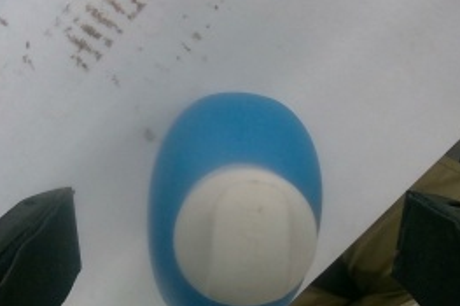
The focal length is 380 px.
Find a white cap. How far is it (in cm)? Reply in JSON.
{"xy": [245, 228], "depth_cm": 7.7}
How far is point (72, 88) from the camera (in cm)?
26.3
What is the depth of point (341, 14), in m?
0.255
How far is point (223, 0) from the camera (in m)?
0.253
